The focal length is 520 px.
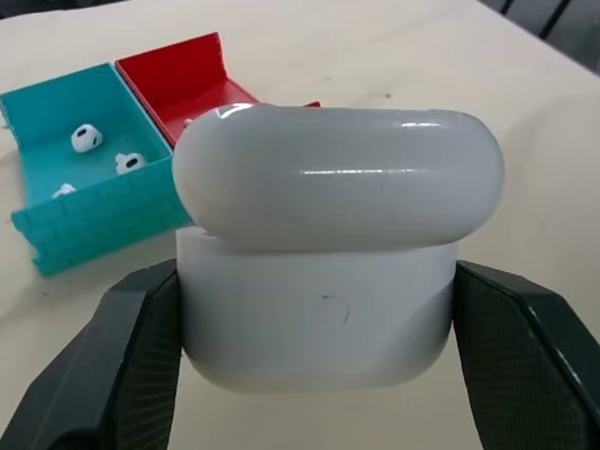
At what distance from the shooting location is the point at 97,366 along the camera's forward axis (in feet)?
0.21

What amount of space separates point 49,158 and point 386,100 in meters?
0.22

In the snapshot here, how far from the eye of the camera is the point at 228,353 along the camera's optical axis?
0.09 metres

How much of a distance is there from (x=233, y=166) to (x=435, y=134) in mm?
33

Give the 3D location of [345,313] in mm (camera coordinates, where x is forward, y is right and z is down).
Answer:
(88, 8, 15)

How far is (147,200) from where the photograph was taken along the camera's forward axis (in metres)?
0.23

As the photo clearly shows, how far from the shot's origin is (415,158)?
82 millimetres

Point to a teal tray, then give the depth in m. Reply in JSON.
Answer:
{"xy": [79, 209], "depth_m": 0.215}

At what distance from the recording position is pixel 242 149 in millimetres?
79

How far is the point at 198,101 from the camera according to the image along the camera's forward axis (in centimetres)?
35.7

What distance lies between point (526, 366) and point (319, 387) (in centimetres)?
3.4

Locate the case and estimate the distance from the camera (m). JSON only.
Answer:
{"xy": [320, 258], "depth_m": 0.087}

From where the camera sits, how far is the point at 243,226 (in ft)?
0.27

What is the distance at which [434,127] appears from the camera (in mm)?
86

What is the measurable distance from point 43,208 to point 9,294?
4.6cm

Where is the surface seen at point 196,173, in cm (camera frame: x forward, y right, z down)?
(8.0, -1.6, -0.8)

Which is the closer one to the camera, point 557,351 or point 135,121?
point 557,351

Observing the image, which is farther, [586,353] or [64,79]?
[64,79]

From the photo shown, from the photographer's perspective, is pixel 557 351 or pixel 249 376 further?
pixel 249 376
